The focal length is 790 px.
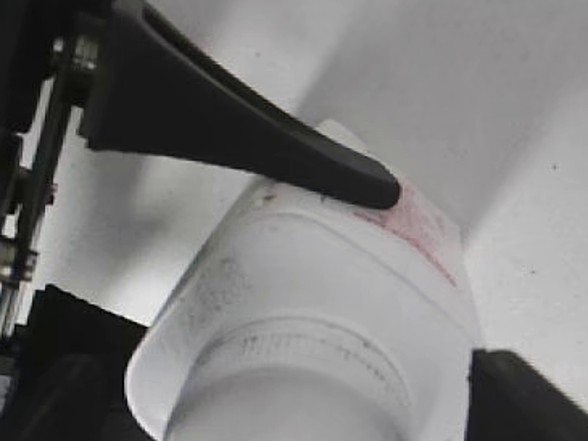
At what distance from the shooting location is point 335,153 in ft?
0.553

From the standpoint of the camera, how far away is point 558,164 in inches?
8.66

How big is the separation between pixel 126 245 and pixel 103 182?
0.021m

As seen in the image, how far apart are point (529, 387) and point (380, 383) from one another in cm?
2.4

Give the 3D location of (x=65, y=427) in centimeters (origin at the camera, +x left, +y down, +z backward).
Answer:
(2.9, 2.6, -10.0)

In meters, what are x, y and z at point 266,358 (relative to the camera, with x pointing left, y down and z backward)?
(0.004, 0.021, -0.118)

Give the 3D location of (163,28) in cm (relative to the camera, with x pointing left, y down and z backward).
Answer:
(2.5, -3.6, -15.2)

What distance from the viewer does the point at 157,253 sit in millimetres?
247

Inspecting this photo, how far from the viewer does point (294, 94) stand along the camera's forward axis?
22.8 cm

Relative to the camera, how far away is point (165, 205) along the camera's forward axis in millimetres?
242

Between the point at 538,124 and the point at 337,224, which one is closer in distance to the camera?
the point at 337,224

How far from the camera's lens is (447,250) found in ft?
0.572

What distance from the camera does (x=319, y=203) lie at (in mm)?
152

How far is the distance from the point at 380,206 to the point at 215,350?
57 mm

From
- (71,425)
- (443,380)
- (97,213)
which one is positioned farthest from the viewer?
(97,213)

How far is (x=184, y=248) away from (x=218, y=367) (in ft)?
0.415

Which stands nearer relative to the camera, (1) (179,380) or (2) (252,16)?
(1) (179,380)

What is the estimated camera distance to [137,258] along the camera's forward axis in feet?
0.815

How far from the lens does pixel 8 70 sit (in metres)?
0.134

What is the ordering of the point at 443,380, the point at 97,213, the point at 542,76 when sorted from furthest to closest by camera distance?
the point at 97,213 → the point at 542,76 → the point at 443,380

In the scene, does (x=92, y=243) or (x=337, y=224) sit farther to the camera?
(x=92, y=243)

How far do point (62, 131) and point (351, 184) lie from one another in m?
0.058

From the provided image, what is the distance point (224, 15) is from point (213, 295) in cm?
11.4
